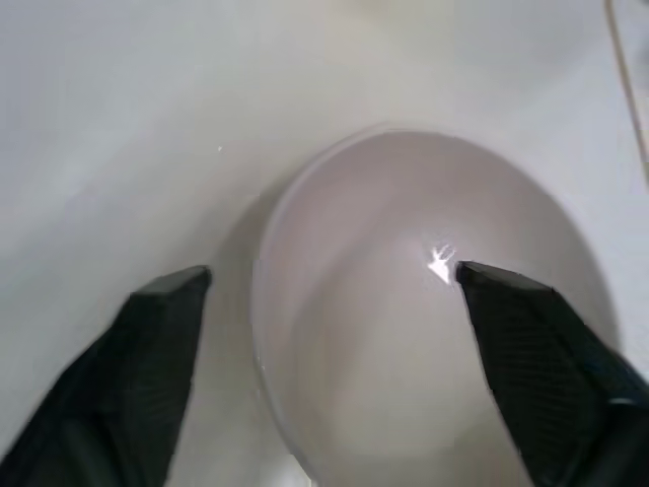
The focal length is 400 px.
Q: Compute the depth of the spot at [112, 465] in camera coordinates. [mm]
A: The depth is 60 mm.
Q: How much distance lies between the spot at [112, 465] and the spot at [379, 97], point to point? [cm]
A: Approximately 19.4 cm.
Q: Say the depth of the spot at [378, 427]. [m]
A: The spot at [378, 427] sits about 0.146 m away.
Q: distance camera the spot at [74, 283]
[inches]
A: 5.8 in, roughly.
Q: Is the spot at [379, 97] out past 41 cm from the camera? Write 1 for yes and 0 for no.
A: 0
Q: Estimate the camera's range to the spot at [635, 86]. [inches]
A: It's roughly 10.2 in from the lens.
